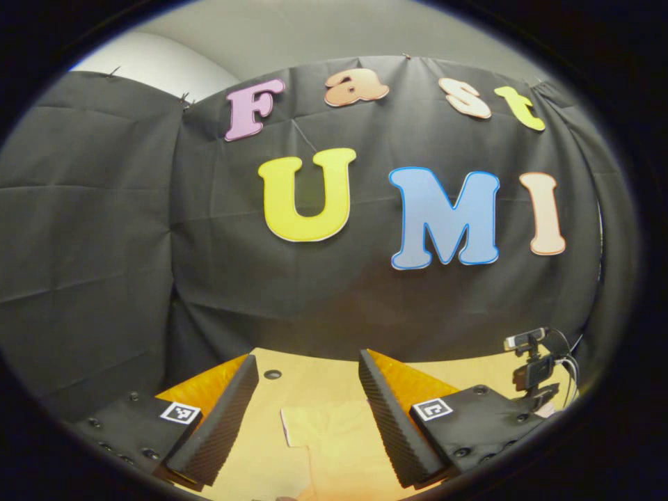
**Question:** What depth does the camera see the spot at (165, 126) at?
A: 88.4 cm B: 42.9 cm
**Answer:** A

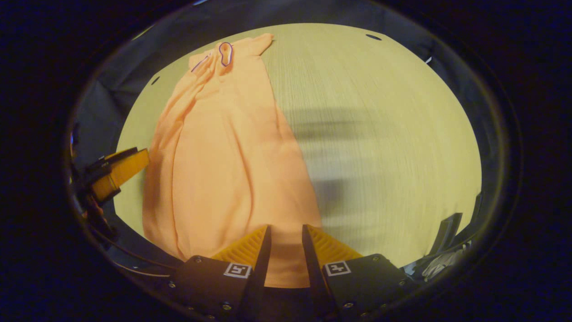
**Question:** What depth does the camera see the spot at (385, 111) at?
A: 3.3 cm B: 6.6 cm C: 13.3 cm D: 26.8 cm
**Answer:** C

